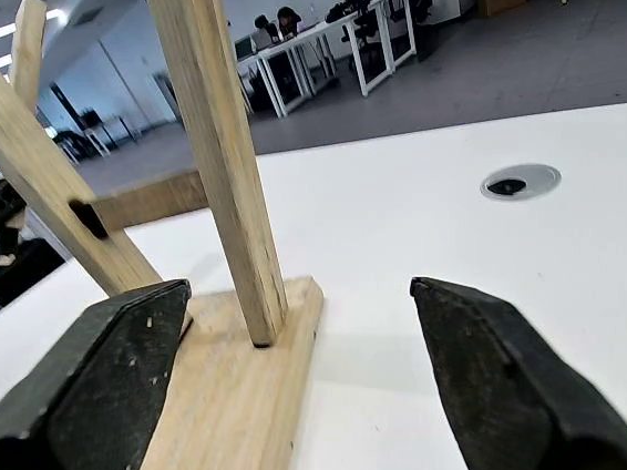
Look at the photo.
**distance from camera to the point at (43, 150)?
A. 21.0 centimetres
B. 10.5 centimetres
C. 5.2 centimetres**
A.

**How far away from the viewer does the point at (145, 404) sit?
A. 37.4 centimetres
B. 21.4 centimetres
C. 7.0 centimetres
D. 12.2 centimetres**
C.

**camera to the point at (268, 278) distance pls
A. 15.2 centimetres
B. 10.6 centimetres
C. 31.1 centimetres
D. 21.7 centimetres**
D.

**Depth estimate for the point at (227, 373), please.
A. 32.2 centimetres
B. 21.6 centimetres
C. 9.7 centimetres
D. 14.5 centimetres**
B.

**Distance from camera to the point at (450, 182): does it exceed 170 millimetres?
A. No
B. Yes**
B.

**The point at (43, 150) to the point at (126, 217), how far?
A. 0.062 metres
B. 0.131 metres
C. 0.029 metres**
A.

